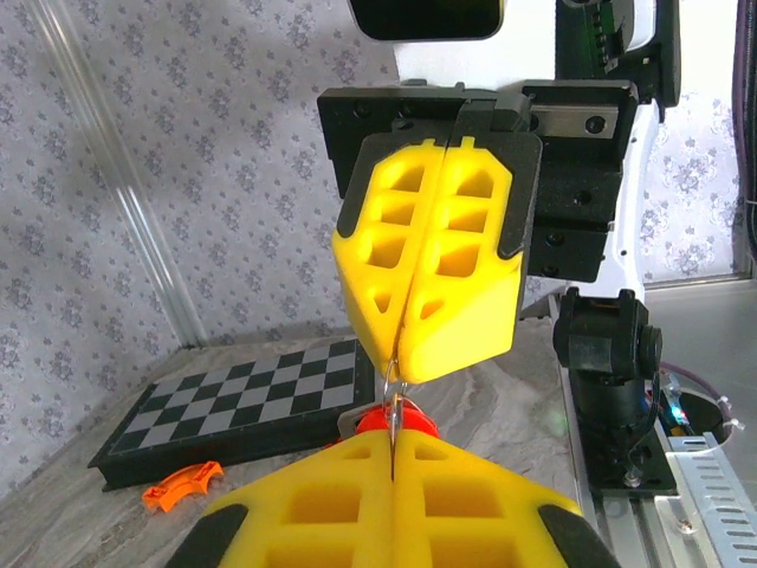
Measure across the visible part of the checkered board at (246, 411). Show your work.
Actual size ~ 35.8 cm
Edge pixels: (106, 442), (373, 384)
Size in pixels = sqrt((373 - 106)**2 + (442 - 384)**2) = 273 px
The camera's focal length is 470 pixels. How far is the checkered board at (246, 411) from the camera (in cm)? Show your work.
Depth = focal length * actual size / size in pixels = 470 * 35.8 / 273 = 61.6 cm
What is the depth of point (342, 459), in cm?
7.7
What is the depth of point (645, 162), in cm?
43.5
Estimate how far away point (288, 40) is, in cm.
71.5
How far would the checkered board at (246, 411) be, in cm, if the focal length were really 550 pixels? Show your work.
Depth = focal length * actual size / size in pixels = 550 * 35.8 / 273 = 72.1 cm
